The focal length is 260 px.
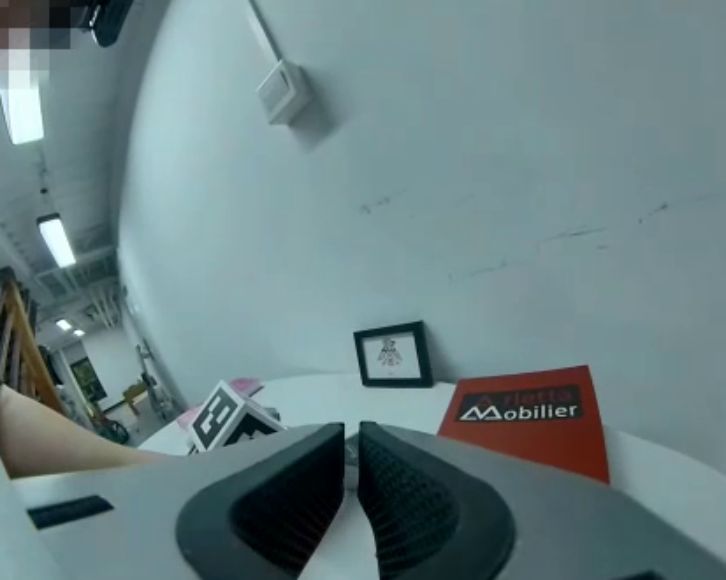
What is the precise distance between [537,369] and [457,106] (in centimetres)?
38.9

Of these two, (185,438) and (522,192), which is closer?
(522,192)

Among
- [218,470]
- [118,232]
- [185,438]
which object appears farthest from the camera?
[118,232]

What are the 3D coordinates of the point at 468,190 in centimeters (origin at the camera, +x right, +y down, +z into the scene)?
(14.3, -13.4, 33.6)

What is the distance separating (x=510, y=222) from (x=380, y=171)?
20.7 centimetres

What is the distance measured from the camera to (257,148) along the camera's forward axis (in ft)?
1.752

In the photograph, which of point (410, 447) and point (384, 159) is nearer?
point (410, 447)

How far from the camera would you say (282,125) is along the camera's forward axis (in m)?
0.474

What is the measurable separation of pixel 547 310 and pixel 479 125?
260 millimetres

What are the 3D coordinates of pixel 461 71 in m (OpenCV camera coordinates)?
(0.130, -0.283, 0.279)

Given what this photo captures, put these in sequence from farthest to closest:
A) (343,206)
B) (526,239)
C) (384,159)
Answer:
1. (343,206)
2. (384,159)
3. (526,239)

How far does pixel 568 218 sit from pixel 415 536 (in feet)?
1.166

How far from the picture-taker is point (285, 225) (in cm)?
56.6

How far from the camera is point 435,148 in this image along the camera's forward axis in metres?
0.340

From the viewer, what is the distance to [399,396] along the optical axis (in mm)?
445

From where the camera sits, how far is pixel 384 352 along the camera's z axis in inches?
19.40

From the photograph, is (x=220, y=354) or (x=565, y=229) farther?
(x=220, y=354)

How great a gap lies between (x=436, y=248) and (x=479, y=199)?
0.094 meters

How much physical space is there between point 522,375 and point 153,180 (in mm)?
1497

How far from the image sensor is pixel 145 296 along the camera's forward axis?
191.8 centimetres

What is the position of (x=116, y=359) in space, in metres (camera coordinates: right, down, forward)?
(-4.205, 1.183, 3.433)

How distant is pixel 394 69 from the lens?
32.3cm

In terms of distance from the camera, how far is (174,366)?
6.829 ft
